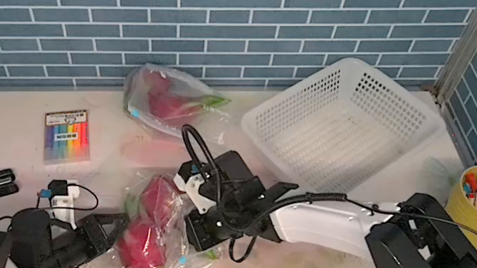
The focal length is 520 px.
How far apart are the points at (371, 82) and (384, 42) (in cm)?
10.5
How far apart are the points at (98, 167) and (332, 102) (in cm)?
54.5
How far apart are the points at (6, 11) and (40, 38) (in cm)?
9.2
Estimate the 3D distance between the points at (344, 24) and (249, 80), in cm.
25.0
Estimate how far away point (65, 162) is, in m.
1.106
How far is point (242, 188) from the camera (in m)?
0.783
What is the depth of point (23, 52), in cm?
118.7
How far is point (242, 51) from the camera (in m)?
1.195
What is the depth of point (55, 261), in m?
0.819
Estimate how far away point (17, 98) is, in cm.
122.5
